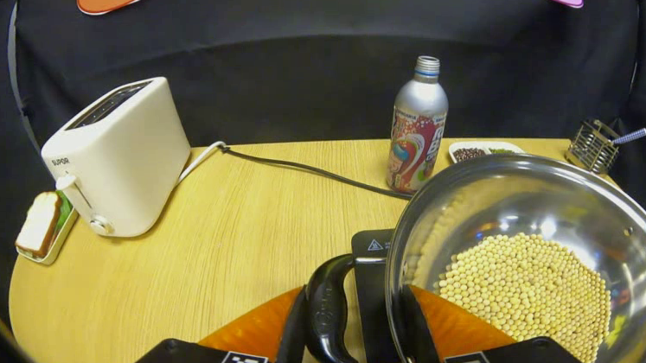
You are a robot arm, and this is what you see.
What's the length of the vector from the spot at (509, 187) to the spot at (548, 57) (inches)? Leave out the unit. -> 20.6
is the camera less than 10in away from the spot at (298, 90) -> no
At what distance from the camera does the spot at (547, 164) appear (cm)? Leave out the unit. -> 19.1
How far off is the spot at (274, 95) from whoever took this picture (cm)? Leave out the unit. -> 52.1
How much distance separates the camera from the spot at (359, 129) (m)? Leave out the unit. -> 0.591
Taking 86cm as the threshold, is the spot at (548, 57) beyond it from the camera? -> no
